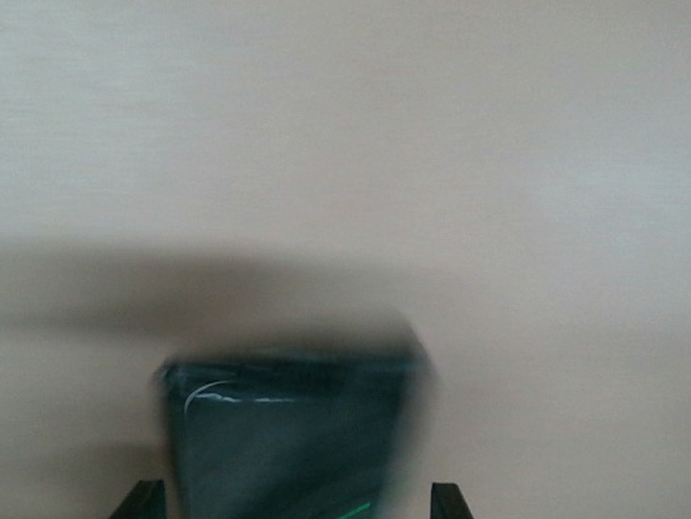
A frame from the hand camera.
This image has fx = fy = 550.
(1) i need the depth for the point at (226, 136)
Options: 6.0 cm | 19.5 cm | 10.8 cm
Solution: 19.5 cm
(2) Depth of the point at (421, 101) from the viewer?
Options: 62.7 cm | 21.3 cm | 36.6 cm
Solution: 21.3 cm
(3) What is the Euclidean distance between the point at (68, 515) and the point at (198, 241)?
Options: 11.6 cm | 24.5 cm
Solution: 11.6 cm
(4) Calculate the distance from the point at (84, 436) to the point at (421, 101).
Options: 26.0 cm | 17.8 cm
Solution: 17.8 cm
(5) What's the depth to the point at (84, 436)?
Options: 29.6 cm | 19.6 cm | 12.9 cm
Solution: 19.6 cm
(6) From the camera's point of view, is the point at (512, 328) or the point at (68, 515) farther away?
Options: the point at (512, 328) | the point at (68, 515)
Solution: the point at (512, 328)
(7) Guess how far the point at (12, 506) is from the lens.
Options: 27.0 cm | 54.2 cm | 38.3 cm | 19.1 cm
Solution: 19.1 cm
